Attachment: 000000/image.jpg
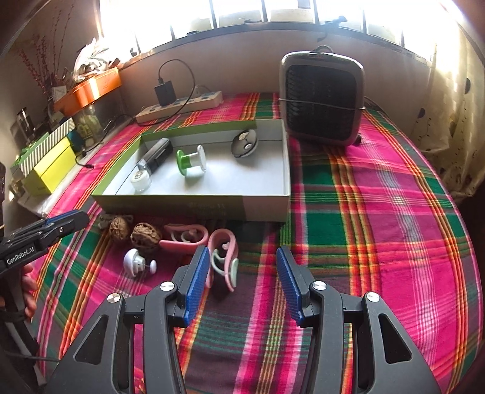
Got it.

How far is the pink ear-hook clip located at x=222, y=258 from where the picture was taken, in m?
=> 0.138
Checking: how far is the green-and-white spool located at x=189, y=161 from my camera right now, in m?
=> 0.212
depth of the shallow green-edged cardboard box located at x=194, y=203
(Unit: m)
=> 0.163
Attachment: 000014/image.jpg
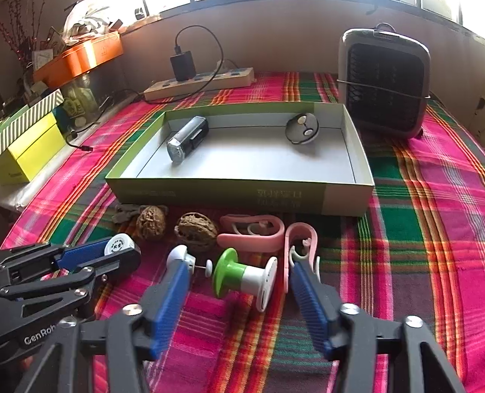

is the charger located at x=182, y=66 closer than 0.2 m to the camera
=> no
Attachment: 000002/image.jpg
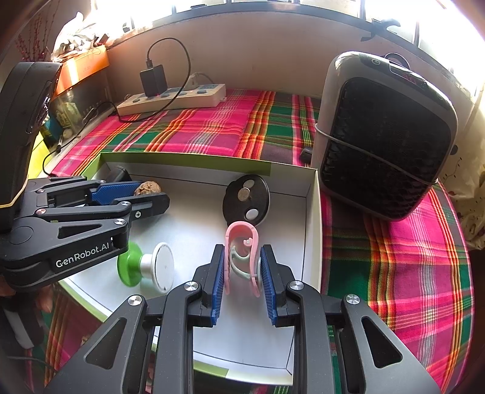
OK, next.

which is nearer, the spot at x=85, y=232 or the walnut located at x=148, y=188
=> spot at x=85, y=232
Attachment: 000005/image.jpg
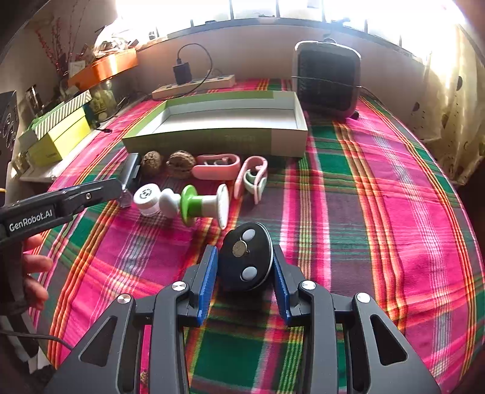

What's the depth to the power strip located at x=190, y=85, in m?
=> 0.436
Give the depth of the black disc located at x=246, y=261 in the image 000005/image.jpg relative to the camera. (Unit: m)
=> 0.103
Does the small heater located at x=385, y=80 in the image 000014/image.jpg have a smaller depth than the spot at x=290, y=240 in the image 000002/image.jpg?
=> no
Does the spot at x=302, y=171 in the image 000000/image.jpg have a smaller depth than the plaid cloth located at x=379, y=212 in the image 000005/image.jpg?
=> no
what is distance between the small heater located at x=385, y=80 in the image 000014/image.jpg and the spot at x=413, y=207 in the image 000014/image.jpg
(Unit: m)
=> 0.146
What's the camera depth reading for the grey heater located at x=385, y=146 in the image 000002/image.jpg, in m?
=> 0.096
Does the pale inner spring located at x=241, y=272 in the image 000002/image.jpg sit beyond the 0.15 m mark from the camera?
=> no
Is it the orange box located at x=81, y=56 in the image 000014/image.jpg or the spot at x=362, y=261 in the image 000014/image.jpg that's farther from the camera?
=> orange box located at x=81, y=56 in the image 000014/image.jpg
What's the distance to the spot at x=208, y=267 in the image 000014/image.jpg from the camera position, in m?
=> 0.148
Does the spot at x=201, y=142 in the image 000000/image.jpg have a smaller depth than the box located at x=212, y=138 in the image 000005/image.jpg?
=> no
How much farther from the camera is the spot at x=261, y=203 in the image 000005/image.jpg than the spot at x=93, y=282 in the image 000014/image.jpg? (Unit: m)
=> 0.051
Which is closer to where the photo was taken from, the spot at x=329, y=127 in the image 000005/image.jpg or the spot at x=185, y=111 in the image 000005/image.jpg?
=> spot at x=329, y=127 in the image 000005/image.jpg
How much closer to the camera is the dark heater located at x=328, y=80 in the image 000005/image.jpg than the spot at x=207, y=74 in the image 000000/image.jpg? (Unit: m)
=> 0.223
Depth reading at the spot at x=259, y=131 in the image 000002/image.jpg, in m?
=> 0.243
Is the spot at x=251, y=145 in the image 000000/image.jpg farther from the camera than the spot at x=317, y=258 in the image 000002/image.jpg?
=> yes
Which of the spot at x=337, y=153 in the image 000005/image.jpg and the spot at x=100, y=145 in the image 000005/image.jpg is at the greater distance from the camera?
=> spot at x=100, y=145 in the image 000005/image.jpg
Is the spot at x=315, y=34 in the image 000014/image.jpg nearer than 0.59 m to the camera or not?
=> yes
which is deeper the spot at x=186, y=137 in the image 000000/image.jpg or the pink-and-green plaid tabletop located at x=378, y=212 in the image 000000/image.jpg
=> spot at x=186, y=137 in the image 000000/image.jpg
